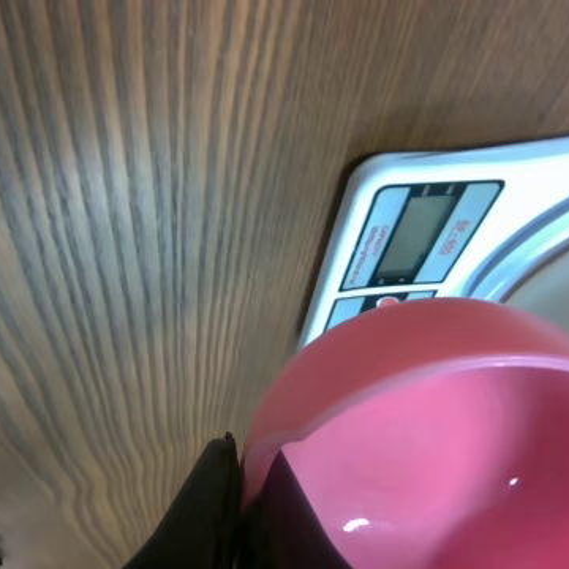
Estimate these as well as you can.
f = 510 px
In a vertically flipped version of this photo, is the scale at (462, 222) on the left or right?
right
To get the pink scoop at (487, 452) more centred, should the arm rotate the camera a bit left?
no
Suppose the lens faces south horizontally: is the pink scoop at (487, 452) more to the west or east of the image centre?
west
